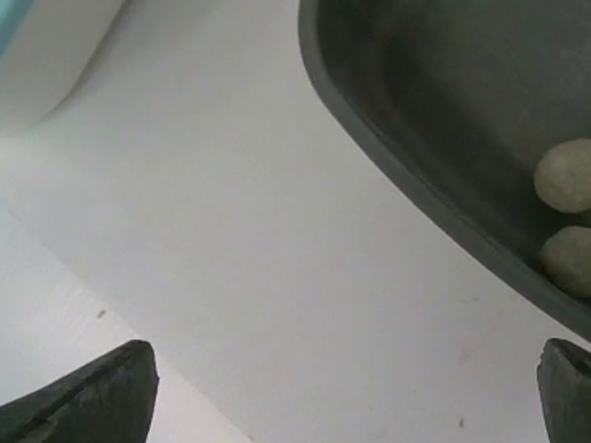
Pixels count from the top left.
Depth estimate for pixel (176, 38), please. 0.360 m
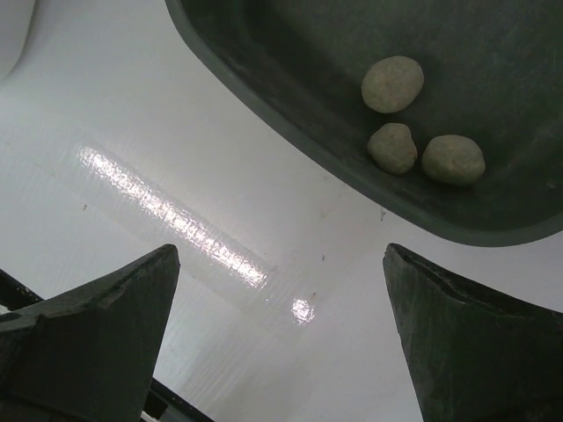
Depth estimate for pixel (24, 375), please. 0.060 m
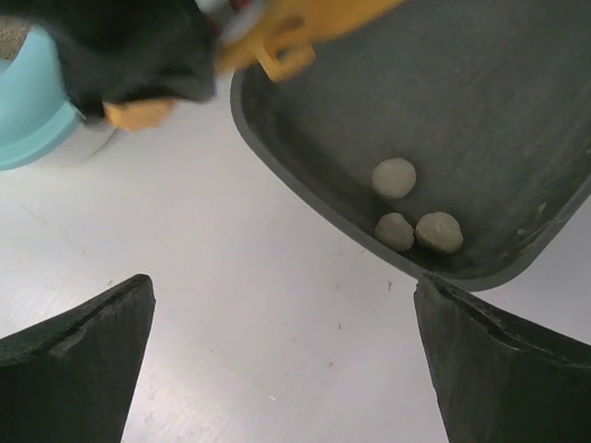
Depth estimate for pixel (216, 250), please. 0.370 m
